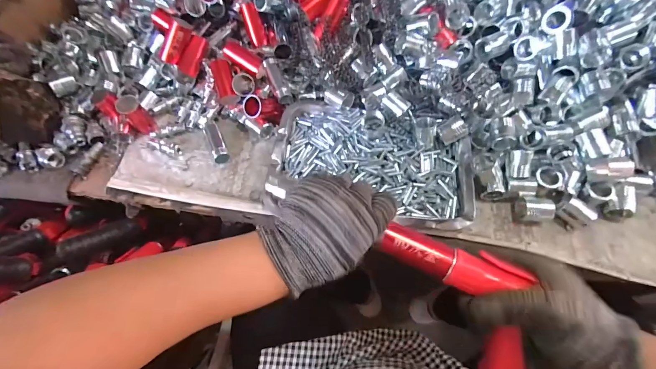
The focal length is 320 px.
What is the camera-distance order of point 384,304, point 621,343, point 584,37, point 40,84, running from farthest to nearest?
point 384,304, point 40,84, point 584,37, point 621,343

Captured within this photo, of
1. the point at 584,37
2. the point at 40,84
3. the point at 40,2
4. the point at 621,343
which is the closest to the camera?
the point at 621,343

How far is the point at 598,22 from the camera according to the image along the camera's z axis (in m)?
0.41

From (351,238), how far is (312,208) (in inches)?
1.54

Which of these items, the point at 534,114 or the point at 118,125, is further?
the point at 118,125

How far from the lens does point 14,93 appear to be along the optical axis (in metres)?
0.42

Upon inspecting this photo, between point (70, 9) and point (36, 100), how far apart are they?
0.721ft

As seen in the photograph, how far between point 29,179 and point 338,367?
521 millimetres

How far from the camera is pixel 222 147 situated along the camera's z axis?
0.45 metres

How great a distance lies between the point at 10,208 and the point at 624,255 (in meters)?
0.88

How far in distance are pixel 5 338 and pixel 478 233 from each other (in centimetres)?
43.7

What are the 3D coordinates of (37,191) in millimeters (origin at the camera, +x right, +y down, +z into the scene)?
(-417, 10, 454)

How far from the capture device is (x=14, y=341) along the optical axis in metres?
0.20

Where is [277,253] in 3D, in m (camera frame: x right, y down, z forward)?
(-0.040, 0.055, 0.251)

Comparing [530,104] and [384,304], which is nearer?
[530,104]

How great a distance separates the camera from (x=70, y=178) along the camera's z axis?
458 millimetres

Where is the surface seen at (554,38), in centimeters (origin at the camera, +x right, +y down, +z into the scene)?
(28.9, -18.6, 40.3)

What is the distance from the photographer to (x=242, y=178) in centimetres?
44.7

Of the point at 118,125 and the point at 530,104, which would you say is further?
the point at 118,125

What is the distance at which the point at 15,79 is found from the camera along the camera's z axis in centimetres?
41.2

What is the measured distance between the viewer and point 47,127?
47.5 centimetres

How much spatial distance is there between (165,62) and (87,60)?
0.15 m

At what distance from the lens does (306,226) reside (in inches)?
9.96
